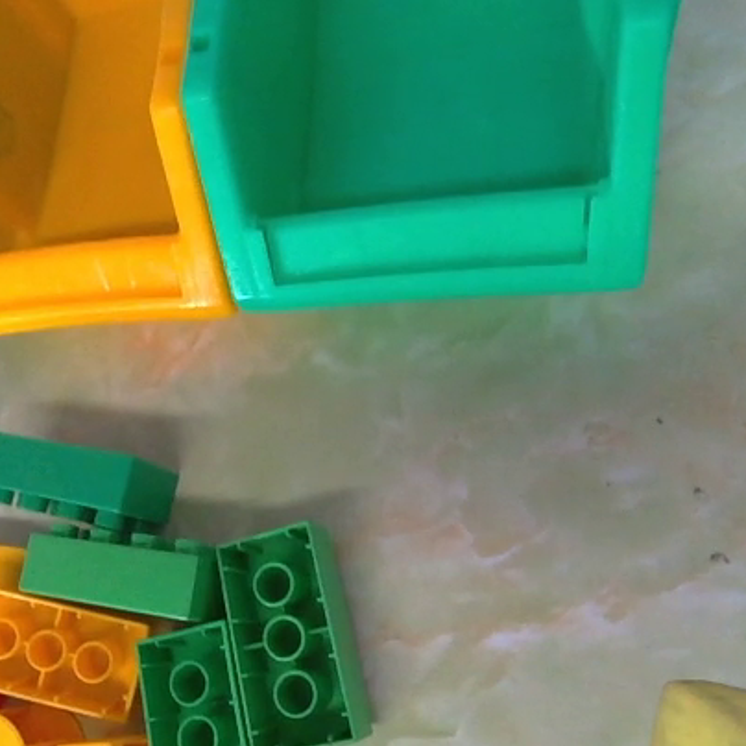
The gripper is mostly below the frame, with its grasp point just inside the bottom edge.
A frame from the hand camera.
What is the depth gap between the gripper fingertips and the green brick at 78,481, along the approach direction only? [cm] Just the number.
14.1
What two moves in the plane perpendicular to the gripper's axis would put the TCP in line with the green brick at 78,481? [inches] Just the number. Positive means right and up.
[-2.9, -1.5]
